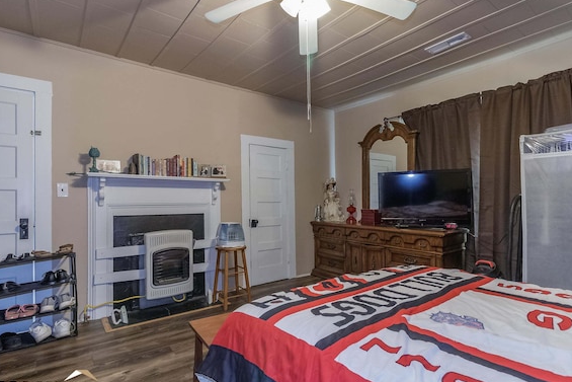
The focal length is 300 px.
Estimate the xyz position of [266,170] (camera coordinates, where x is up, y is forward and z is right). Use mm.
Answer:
(280, 4229, -262)

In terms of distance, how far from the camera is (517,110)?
2.79 meters

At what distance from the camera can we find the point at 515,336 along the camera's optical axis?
98 cm

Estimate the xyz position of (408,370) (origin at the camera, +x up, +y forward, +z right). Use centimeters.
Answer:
(-51, 85, 35)

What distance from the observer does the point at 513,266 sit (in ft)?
8.98

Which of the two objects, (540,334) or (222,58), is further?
(222,58)

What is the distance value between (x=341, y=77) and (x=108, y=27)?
234 centimetres

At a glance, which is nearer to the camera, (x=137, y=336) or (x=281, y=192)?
(x=137, y=336)

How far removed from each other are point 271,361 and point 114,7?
2600mm

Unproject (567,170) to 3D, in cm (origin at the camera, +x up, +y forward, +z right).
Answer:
(15, 216, 209)

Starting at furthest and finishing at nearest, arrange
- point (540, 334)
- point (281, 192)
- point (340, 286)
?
point (281, 192), point (340, 286), point (540, 334)

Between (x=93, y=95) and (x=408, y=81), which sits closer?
(x=93, y=95)

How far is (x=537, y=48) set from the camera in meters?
2.73

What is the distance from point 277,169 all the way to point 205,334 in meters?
2.86

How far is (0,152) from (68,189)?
0.55m

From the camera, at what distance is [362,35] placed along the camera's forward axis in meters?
2.63

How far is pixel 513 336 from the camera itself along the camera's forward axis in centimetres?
98

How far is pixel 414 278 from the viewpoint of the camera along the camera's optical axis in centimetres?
178

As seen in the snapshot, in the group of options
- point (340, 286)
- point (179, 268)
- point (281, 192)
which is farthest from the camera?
point (281, 192)

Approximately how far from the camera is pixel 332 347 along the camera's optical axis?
1.00 m

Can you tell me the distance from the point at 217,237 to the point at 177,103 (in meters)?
1.62

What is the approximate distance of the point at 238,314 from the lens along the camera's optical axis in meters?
1.37

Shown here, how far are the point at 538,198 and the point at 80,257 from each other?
406 cm
